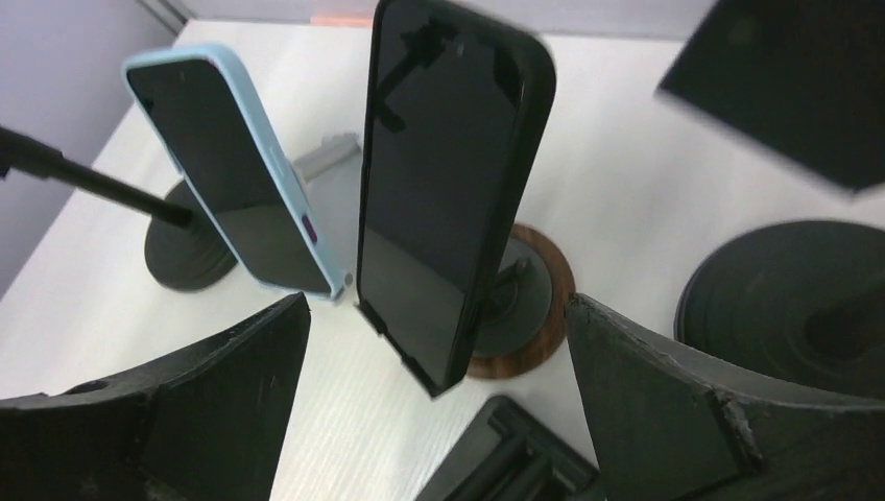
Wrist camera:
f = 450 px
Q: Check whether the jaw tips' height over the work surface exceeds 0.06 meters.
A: yes
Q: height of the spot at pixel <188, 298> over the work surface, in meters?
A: 0.000
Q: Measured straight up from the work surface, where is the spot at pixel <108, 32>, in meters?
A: 0.038
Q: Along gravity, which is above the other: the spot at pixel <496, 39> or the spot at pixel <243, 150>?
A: spot at pixel <496, 39>
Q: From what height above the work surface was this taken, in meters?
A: 0.245
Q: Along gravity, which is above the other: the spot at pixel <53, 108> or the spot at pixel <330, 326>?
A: spot at pixel <53, 108>
